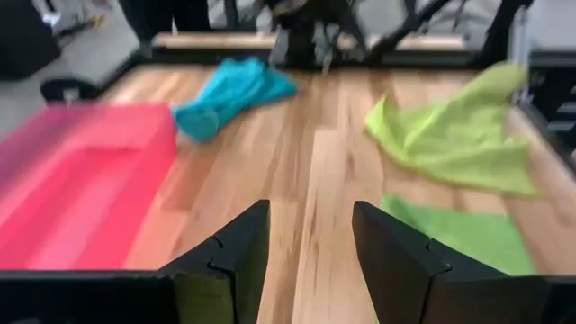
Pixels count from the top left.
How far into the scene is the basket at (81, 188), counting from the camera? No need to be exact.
About 38 cm.
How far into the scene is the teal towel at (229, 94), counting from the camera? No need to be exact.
About 48 cm.
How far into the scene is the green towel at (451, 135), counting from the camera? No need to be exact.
About 42 cm.
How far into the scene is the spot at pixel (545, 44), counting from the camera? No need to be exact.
About 49 cm.
